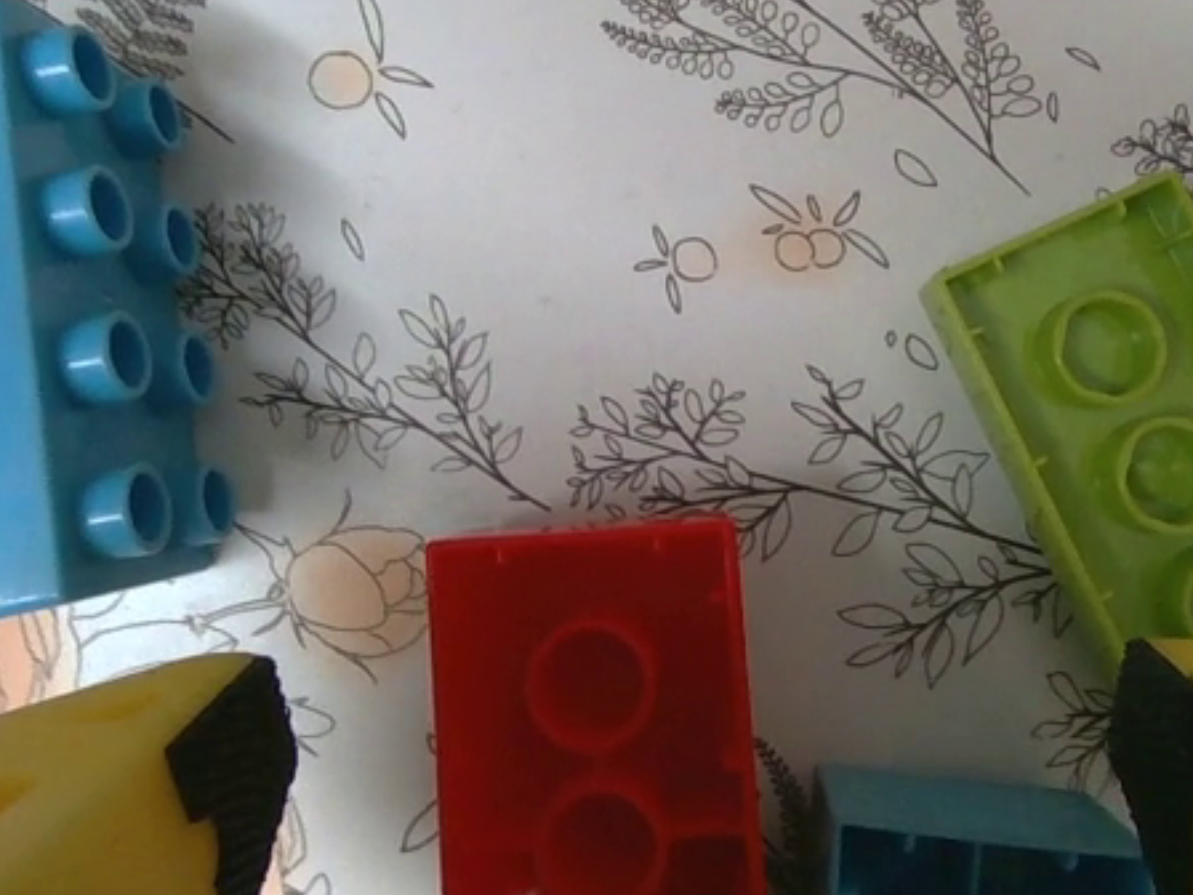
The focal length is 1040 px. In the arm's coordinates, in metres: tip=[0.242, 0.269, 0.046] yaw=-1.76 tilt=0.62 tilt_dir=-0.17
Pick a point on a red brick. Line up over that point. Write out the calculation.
Red brick: at (589, 725)
Going straight down, the gripper lands at: (703, 673)
Error right in the image ≈ -0.011 m
Error up in the image ≈ -0.004 m
Image right, in the arm's axes = (cos(yaw), sin(yaw)) = (cos(-1.76), sin(-1.76)) = (-0.188, -0.982)
Image up, in the arm's axes = (-sin(yaw), cos(yaw)) = (0.982, -0.188)
Move = error right * image right + error up * image up = -0.011 * (-0.188, -0.982) + (-0.004) * (0.982, -0.188) = (-0.002, 0.012) m
New position = tip + move = (0.242, 0.269) + (-0.002, 0.012) = (0.240, 0.281) m
Distance to move = sqrt((-0.002)^2 + 0.012^2) = 0.012 m
Already lined up (within 0.02 m)? 0.012 < 0.02, so yes
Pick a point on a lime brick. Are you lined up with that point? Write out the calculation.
Lime brick: at (1175, 448)
Going straight down, the gripper lands at: (703, 673)
Error right in the image ≈ 0.055 m
Error up in the image ≈ 0.023 m
Image right, in the arm's axes = (cos(yaw), sin(yaw)) = (cos(-1.76), sin(-1.76)) = (-0.188, -0.982)
Image up, in the arm's axes = (-sin(yaw), cos(yaw)) = (0.982, -0.188)
Move = error right * image right + error up * image up = 0.055 * (-0.188, -0.982) + 0.023 * (0.982, -0.188) = (0.012, -0.058) m
New position = tip + move = (0.242, 0.269) + (0.012, -0.058) = (0.254, 0.211) m
Distance to move = sqrt(0.012^2 + (-0.058)^2) = 0.059 m
Lined up (within 0.02 m)? 0.059 >= 0.02, so no
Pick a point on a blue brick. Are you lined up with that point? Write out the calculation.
Blue brick: at (19, 315)
Going straight down, the gripper lands at: (703, 673)
Error right in the image ≈ -0.067 m
Error up in the image ≈ 0.036 m
Image right, in the arm's axes = (cos(yaw), sin(yaw)) = (cos(-1.76), sin(-1.76)) = (-0.188, -0.982)
Image up, in the arm's axes = (-sin(yaw), cos(yaw)) = (0.982, -0.188)
Move = error right * image right + error up * image up = -0.067 * (-0.188, -0.982) + 0.036 * (0.982, -0.188) = (0.048, 0.059) m
New position = tip + move = (0.242, 0.269) + (0.048, 0.059) = (0.290, 0.328) m
Distance to move = sqrt(0.048^2 + 0.059^2) = 0.076 m
Lined up (within 0.02 m)? 0.076 >= 0.02, so no
